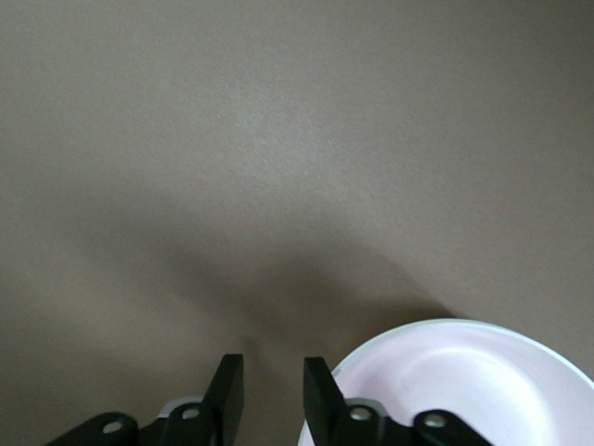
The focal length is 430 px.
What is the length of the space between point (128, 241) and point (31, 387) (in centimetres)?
8.5

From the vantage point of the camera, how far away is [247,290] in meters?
0.200

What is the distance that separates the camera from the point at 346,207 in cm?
19.7

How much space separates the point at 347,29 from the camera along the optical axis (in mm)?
191

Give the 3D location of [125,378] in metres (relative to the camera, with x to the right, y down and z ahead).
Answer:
(-0.082, 0.074, 0.203)

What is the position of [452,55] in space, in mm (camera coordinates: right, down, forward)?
(71, -77, 191)

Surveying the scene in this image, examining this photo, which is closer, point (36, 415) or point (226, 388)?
point (226, 388)

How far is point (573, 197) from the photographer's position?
0.196 meters

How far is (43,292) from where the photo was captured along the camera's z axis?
0.659 feet

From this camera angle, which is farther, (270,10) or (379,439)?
(270,10)

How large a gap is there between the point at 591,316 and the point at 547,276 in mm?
29

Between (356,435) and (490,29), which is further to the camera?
(490,29)

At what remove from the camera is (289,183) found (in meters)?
0.196

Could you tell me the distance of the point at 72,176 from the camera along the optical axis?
19.7cm

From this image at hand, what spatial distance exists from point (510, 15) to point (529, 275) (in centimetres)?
12.0

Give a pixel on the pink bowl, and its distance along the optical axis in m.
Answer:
(488,412), 0.191 m

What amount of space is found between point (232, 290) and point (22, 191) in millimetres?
108

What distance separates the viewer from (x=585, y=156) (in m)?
0.194
